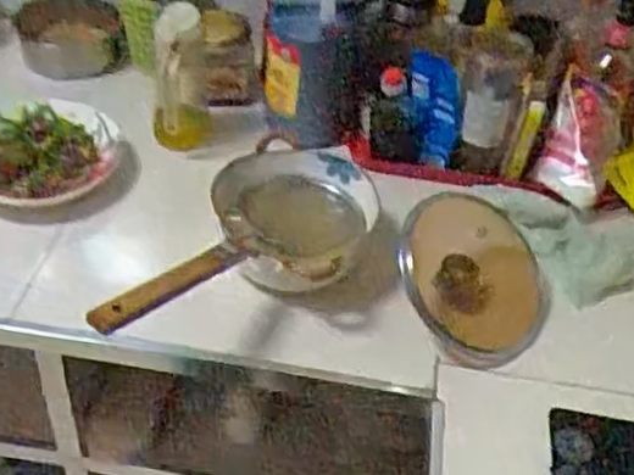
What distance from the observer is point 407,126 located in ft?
3.48

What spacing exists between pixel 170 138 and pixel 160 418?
0.37 metres

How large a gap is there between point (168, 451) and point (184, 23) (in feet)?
1.83

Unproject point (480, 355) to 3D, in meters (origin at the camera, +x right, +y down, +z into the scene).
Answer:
(0.172, 0.124, 0.872)

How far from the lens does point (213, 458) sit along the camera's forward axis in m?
1.09

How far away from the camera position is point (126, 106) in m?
1.13

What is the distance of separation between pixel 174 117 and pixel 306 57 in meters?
0.20

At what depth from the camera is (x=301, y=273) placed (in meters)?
0.87

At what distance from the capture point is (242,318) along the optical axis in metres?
0.91

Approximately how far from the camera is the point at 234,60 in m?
1.11

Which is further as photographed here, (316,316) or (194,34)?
(194,34)

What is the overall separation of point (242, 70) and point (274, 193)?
0.23 metres

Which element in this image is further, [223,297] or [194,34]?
[194,34]

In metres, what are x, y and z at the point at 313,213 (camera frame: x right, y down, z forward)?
(-0.004, -0.028, 0.981)

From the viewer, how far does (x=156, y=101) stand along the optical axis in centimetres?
116.1

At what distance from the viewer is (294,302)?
91.7 centimetres

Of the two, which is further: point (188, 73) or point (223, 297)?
point (188, 73)

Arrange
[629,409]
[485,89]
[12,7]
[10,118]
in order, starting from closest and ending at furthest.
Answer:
[629,409] < [485,89] < [10,118] < [12,7]

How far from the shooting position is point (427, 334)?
2.872ft

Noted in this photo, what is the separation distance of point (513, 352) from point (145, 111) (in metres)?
0.60

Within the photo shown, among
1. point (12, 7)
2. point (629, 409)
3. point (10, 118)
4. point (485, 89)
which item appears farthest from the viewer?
point (12, 7)

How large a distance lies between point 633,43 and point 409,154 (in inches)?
11.99

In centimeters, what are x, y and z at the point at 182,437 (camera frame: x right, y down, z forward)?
(-17.5, 26.0, 107.4)
